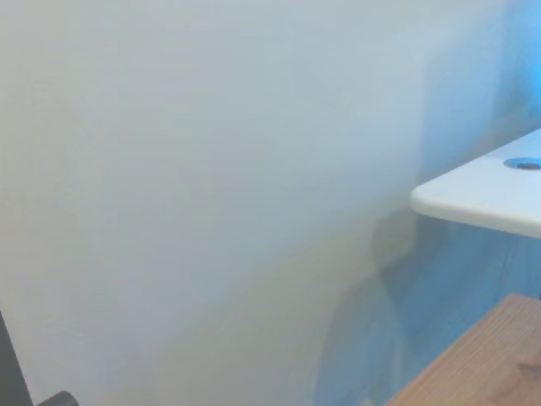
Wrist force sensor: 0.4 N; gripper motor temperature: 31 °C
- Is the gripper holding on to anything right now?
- No, nothing appears to be held in the gripper in this view.
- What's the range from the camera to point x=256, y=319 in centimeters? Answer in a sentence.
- That's 85.9 cm.
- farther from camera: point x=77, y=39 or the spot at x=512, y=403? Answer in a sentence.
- My answer is point x=77, y=39.
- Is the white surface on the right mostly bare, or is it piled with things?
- The part of it in view is mostly bare, with just a small round fitting or object on it.
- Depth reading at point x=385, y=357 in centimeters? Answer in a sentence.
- Its depth is about 111.3 cm.
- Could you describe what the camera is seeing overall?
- Most of the view is a plain, pale wall with soft shadows and a bluish glow towards the right. A white surface with a rounded corner juts in from the right, and a brown wood-grained surface shows in the lower right corner. Dark shapes poke in at the bottom left.
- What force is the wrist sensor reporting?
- 0.4 N
